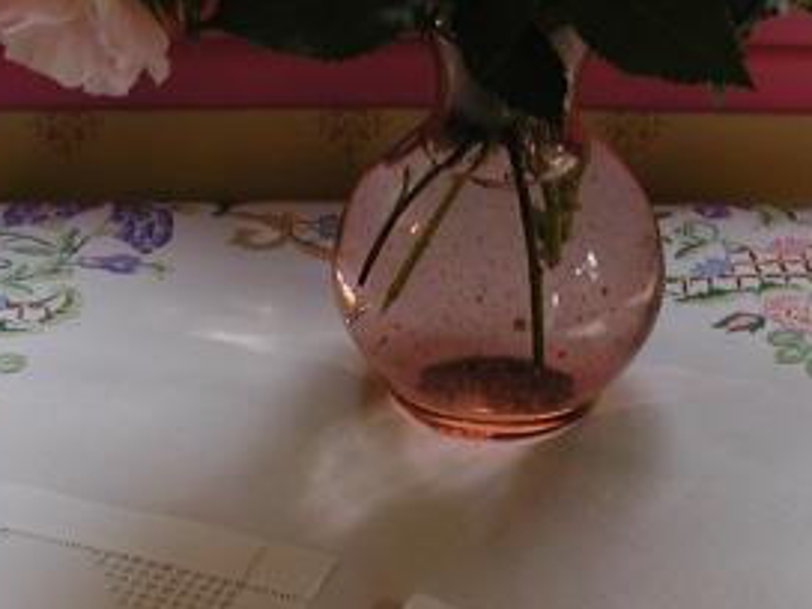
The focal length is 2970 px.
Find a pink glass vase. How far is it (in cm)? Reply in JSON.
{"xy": [497, 264], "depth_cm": 112.0}
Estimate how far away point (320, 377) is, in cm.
123.0
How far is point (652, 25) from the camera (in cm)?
98.2
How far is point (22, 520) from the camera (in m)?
1.153
